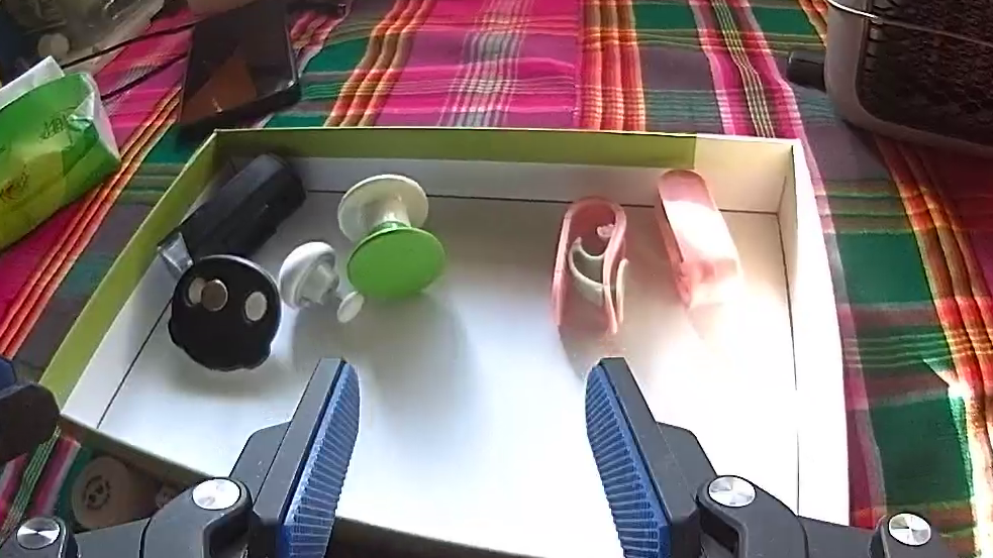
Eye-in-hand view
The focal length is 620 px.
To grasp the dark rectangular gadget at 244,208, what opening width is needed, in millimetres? 31 mm
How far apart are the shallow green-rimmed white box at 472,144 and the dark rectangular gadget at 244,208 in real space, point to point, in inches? 3.7 in
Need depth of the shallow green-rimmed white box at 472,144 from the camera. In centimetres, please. 23.2 cm
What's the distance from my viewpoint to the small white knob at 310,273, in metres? 0.213 m
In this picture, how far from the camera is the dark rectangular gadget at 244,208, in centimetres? 23.6 cm
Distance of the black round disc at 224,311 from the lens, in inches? 8.2 in
